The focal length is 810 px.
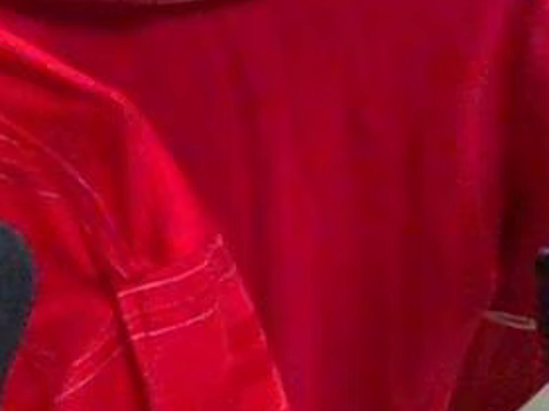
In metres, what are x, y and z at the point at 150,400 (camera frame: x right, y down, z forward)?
(-0.041, 0.064, 0.259)

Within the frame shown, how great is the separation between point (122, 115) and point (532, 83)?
6.37 inches

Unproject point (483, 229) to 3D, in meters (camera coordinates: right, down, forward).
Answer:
(0.085, 0.010, 0.339)

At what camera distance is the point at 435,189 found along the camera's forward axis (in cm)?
32.6

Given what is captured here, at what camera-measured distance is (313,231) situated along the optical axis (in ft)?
1.080

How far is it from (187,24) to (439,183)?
117mm

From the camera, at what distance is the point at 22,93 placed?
0.220 m

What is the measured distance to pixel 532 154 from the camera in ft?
1.049

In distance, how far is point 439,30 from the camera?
0.980 ft

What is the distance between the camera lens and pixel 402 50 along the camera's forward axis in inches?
11.88

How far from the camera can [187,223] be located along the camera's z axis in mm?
246

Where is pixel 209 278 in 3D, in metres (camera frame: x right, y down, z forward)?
(-0.021, 0.023, 0.254)

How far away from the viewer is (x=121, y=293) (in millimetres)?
247

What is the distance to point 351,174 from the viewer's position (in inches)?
12.66

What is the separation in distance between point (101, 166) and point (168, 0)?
0.090 meters
